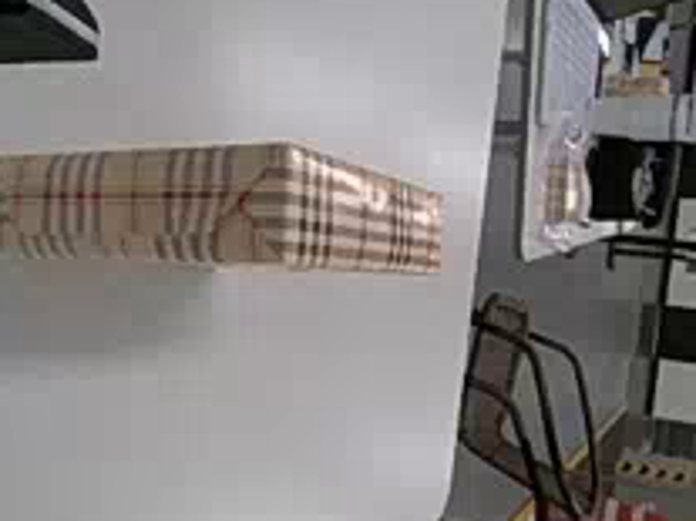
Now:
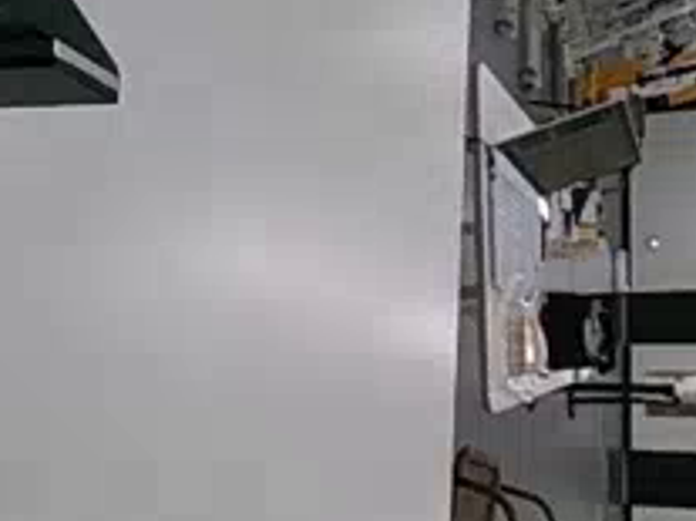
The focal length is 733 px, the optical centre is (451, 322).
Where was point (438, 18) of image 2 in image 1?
out of view
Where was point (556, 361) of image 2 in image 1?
[598, 210]
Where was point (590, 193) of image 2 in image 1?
[657, 24]
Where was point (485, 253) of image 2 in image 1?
[532, 85]
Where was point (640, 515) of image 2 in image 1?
[666, 370]
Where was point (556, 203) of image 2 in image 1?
[618, 33]
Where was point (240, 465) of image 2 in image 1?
[199, 313]
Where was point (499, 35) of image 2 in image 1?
out of view
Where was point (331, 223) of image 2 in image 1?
[330, 20]
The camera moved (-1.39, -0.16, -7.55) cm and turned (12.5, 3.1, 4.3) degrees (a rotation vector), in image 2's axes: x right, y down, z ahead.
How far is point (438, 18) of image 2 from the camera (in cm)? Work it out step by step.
Match in image 1: out of view, so can't triangulate
Depth ≈ 68.2 cm
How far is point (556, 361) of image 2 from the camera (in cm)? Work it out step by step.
Match in image 1: (598, 210)
Lens distortion: small
With the camera's turn undone = (598, 210) rotated by (-12.5, -3.1, -4.3) degrees = (553, 362)
Shift in x = 553 - 556 = -3 px, too small to triangulate
Depth ≈ 167.6 cm
